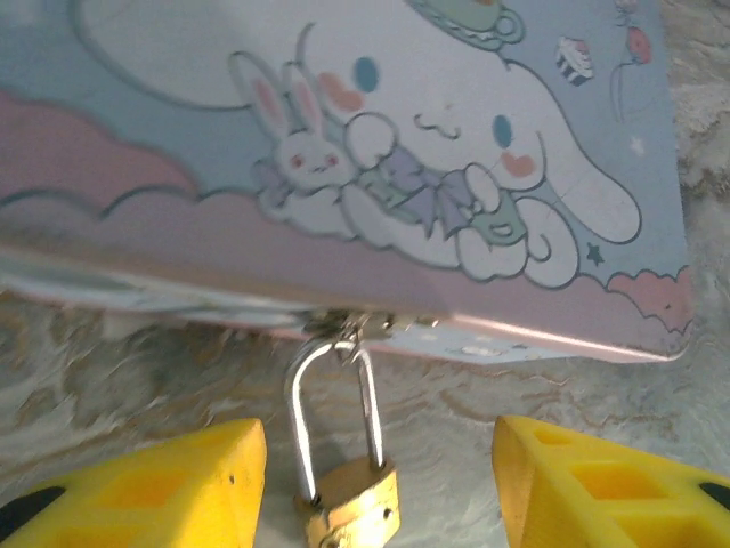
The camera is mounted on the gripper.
Measured at the fingertips, my distance to the padlock at (351, 505) is 4 centimeters.
